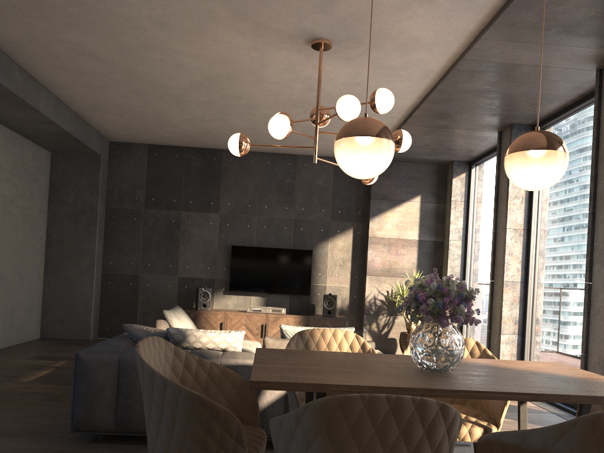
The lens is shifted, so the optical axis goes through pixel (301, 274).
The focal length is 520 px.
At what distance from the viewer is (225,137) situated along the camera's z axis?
7471 millimetres

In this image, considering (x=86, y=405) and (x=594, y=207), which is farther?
(x=594, y=207)

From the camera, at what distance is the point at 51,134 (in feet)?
21.9

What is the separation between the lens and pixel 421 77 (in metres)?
4.90

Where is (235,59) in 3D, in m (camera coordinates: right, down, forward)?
(-0.60, -1.95, 4.74)

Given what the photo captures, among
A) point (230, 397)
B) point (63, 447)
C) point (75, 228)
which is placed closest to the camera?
point (230, 397)

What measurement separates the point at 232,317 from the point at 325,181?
103 inches

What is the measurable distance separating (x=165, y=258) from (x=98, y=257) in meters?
0.98

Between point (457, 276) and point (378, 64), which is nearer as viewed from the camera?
point (378, 64)

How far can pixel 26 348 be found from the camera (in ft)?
21.9

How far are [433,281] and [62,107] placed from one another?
5770 mm

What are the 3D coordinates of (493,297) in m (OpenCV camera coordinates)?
(2.30, 0.28, 6.25)

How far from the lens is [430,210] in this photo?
8.17 meters

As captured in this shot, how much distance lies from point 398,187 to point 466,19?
14.4 ft

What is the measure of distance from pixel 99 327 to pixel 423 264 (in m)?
5.12

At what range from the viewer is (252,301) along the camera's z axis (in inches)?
322

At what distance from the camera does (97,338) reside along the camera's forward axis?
8.01 meters

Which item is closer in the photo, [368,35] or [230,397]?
[230,397]

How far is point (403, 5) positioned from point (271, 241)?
4.91 metres

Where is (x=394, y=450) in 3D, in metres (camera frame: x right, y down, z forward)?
(0.23, 0.43, 1.29)

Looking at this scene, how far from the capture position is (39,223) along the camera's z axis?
7480 millimetres

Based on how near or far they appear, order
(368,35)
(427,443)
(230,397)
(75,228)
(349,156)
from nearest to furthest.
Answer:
(427,443) → (349,156) → (230,397) → (368,35) → (75,228)

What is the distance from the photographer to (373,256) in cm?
811
